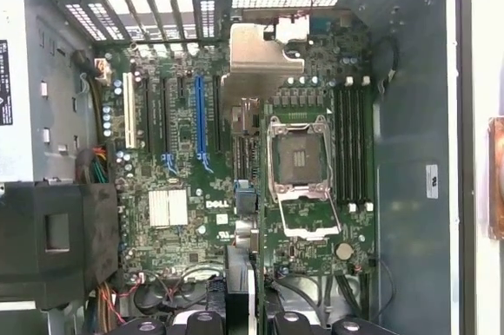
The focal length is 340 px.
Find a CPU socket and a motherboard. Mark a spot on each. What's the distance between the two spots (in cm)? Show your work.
CPU socket: at (300, 157), depth ~ 40.7 cm
Motherboard: at (309, 196), depth ~ 39.9 cm
Difference in the image plane ~ 4.7 cm
Depth difference = 40.7 - 39.9 = 0.8 cm
Total distance = sqrt(difference in the image plane**2 + depth difference**2) = sqrt(4.7**2 + 0.8**2) = 4.8 cm
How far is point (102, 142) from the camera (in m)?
0.396
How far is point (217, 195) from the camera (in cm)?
40.7
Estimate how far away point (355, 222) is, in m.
0.413
